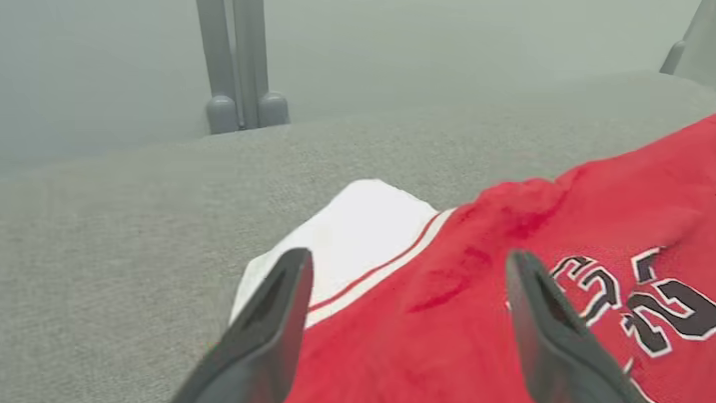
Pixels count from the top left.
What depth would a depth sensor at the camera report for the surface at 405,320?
~241 mm
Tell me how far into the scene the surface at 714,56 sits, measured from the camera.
~2008 mm
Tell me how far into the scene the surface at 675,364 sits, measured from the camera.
~245 mm
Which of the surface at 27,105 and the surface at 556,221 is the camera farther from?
The surface at 27,105
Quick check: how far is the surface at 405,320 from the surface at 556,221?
~148 mm
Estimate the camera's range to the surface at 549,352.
~75 mm
